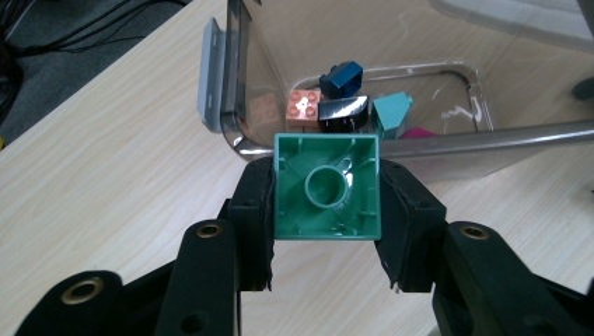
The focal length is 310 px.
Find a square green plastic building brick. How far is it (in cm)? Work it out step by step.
Pixel: (327, 164)
Edges: (327, 135), (327, 238)
Apparent size = 238 - 135 = 103 px
Physical size ≈ 3.2 cm
Depth = focal length · physical size / apparent size = 310 · 3.2 / 103 = 9.6 cm
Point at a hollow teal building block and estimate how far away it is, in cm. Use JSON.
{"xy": [390, 105], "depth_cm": 27.2}
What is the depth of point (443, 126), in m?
0.295
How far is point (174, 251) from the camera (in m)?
0.296
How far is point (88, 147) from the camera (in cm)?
35.5
